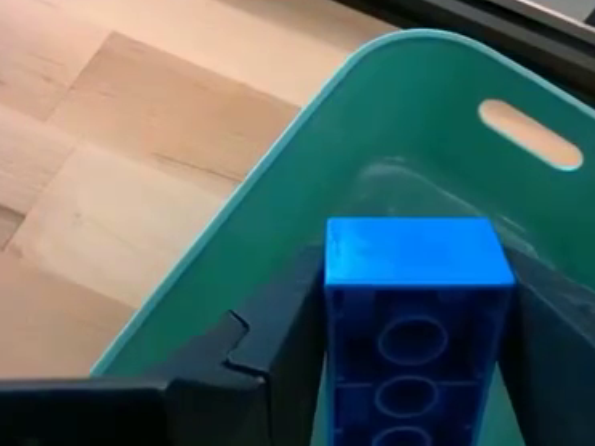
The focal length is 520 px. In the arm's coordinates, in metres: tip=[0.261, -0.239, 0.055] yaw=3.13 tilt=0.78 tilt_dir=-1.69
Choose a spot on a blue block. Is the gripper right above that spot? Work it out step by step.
Blue block: at (420, 278)
Spot straight below the gripper: (420, 272)
Gap right in the picture ≈ -0.005 m
Gap up in the picture ≈ -0.006 m
Picture right, in the arm's axes = (cos(yaw), sin(yaw)) = (cos(3.13), sin(3.13)) = (-1.000, 0.012)
Picture up, in the arm's axes = (-sin(yaw), cos(yaw)) = (-0.012, -1.000)
Move = gap right · picture right + gap up · picture up = -0.005 · (-1.000, 0.012) + (-0.006) · (-0.012, -1.000) = (0.005, 0.006) m
New position = tip + move = (0.261, -0.239) + (0.005, 0.006) = (0.266, -0.233) m
Length of the move = √(0.005² + 0.006²) = 0.008 m
Lined up (within 0.02 m)? 0.008 < 0.02, so yes
